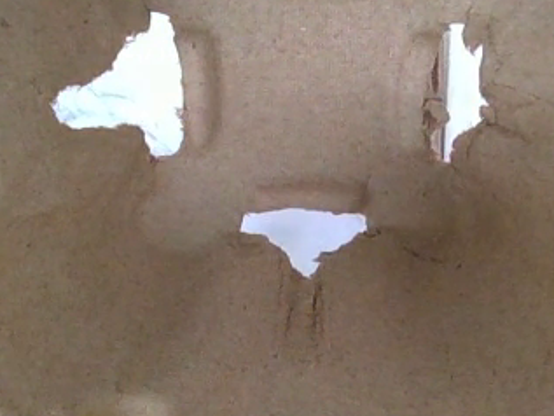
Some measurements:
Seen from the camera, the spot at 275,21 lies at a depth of 10.7 centimeters.
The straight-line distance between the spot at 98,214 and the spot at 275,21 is 4.0 centimeters.
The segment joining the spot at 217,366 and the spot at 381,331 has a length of 2.5 centimeters.
